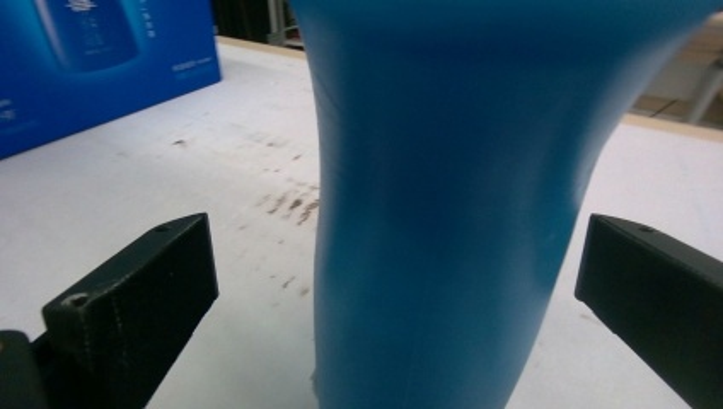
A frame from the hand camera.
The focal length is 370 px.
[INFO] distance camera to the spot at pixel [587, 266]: 9.2 cm
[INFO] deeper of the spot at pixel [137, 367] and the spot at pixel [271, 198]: The spot at pixel [271, 198]
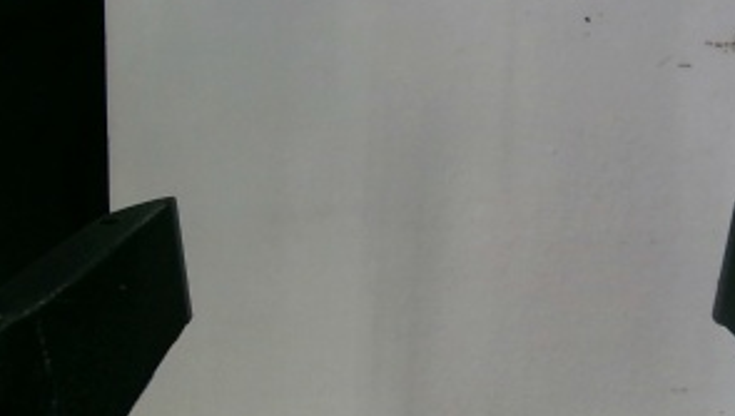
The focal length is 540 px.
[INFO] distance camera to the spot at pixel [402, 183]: 21.0 cm
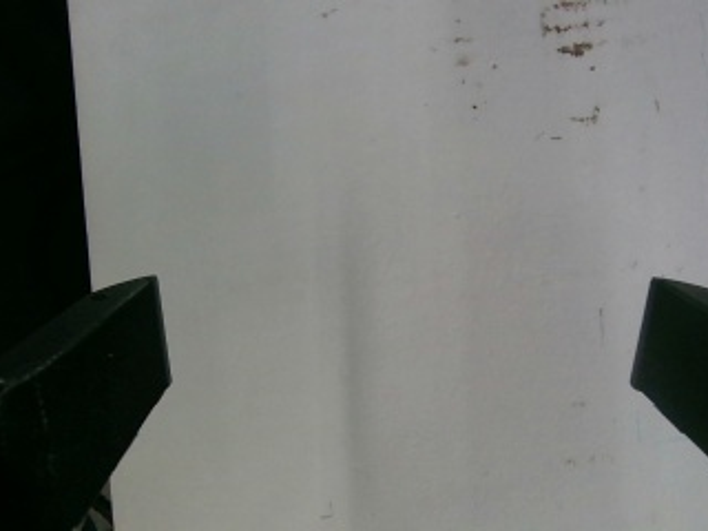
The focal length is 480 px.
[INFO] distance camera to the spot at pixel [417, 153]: 22.6 cm
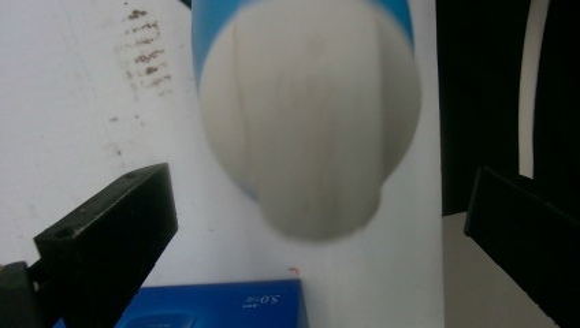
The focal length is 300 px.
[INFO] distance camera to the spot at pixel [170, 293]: 31.0 cm
